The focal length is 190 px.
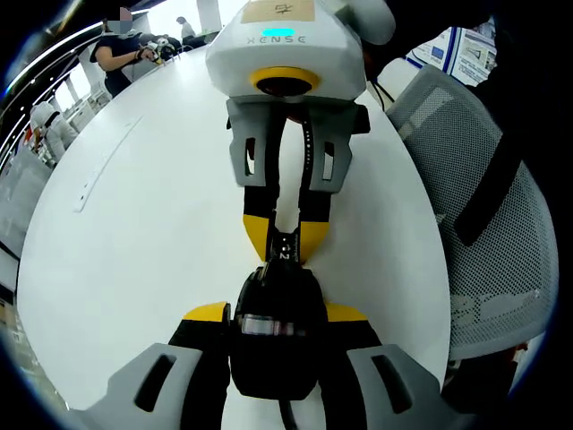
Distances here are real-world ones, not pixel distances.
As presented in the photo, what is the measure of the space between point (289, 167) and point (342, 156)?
0.384ft

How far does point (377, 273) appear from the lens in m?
0.168

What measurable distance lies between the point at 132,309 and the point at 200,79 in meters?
0.613

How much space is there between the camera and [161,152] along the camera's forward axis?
0.256m

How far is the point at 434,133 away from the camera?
0.226m

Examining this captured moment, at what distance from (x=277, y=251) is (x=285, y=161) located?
12.1 centimetres

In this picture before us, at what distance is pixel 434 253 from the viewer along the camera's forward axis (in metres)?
0.175

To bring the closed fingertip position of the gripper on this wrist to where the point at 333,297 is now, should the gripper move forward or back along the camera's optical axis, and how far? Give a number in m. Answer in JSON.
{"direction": "forward", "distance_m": 0.043}

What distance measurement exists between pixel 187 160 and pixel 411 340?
36.1cm

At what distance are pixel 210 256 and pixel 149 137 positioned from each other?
0.991ft

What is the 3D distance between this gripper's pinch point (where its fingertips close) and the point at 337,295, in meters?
0.066

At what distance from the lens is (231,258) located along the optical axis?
174 mm

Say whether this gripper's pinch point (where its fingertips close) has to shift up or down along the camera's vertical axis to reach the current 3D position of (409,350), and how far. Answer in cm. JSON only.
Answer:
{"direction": "down", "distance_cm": 7.9}

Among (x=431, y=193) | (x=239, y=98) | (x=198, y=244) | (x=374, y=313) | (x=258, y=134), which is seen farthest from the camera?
(x=431, y=193)

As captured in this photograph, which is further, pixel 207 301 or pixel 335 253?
pixel 335 253

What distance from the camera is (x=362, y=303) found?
0.510 ft

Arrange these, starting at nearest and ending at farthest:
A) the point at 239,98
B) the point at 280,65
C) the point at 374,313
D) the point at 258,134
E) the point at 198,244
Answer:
the point at 280,65 < the point at 239,98 < the point at 258,134 < the point at 374,313 < the point at 198,244

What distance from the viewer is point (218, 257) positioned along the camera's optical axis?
175 mm

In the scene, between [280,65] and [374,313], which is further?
[374,313]

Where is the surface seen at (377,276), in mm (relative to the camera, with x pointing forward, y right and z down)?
(166, 94, 58)

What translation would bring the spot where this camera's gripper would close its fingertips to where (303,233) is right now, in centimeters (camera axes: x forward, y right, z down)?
(3.1, 1.3, -4.7)

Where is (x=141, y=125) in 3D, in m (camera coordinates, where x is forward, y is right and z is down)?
(0.318, -0.340, -0.221)

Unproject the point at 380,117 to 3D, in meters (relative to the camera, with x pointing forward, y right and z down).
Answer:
(0.298, 0.190, -0.197)

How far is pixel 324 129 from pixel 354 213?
11.6cm

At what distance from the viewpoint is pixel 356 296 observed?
0.159 metres

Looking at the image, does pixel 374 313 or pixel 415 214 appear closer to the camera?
pixel 374 313

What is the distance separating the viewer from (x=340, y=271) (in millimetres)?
170
